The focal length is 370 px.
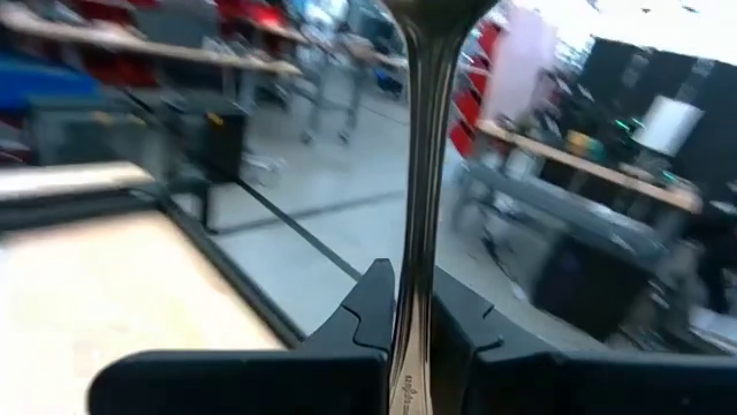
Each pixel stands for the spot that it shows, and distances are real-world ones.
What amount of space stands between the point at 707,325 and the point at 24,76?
4.003m

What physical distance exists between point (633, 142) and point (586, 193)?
0.379m

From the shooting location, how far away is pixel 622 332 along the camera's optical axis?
210.5 centimetres

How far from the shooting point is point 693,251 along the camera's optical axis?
215.9 cm

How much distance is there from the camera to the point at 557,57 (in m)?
3.068

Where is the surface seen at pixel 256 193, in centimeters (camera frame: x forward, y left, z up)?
(258.6, 79.5, 11.1)

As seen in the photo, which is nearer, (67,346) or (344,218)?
(67,346)

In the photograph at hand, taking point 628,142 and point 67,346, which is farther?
point 628,142

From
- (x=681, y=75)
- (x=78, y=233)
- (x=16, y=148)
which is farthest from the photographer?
(x=681, y=75)

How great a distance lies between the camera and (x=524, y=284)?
235.2 cm

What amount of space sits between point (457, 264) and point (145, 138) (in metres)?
2.028

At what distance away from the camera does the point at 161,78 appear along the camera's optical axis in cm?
300.4

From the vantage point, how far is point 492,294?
2.179m

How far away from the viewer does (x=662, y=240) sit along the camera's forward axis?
197.5cm

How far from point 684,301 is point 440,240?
1.474 meters

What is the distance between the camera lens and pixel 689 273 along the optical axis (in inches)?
84.63

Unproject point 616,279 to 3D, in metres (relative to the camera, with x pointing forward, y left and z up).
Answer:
(1.880, -1.258, -0.360)

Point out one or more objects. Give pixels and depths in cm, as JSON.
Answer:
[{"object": "slim silver utensil", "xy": [417, 173], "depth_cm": 7.5}]
